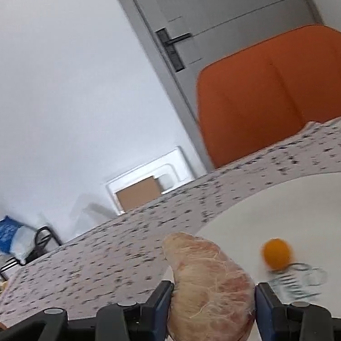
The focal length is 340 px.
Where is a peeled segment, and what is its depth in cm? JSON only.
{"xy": [208, 302], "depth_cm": 11.6}
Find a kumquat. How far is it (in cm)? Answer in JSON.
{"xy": [276, 250], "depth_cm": 26.2}
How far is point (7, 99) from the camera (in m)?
1.580
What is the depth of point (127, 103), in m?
1.658
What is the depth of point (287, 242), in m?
0.266
